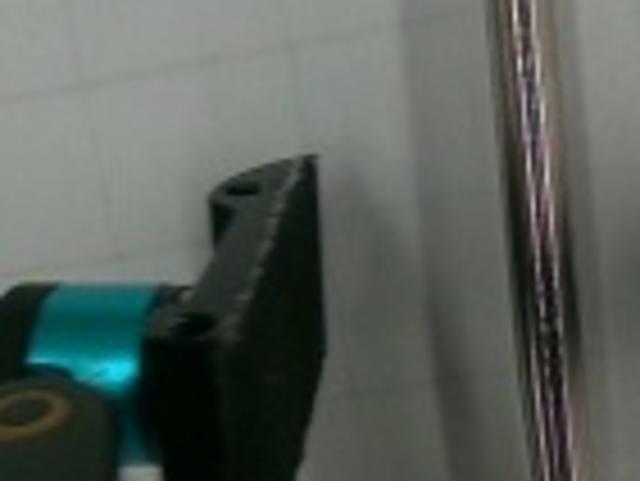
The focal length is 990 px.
**Question:** What is the distance between the camera and the surface at (592, 306)? (Unit: inches) Roughly is fine. Tell me briefly.
**Answer:** The scene depth at the surface at (592, 306) is 4 inches.

**Question:** How much distance separates the camera from the surface at (615, 356)? (Unit: inches) Roughly is fine. Use a full sentence.
**Answer:** The z-distance from the camera to the surface at (615, 356) is 4 inches.

**Question:** Which would the camera see as farther away: the surface at (83, 351) or the surface at (592, 124)? Use a full sentence.
**Answer:** Of the pair the surface at (83, 351) and the surface at (592, 124), the one farther out is the surface at (592, 124).

**Question:** Can you tell how far the surface at (451, 79) is from the camera? (Unit: inches) Roughly is fine. Tell me briefly.
**Answer:** The depth of the surface at (451, 79) is 4 inches.

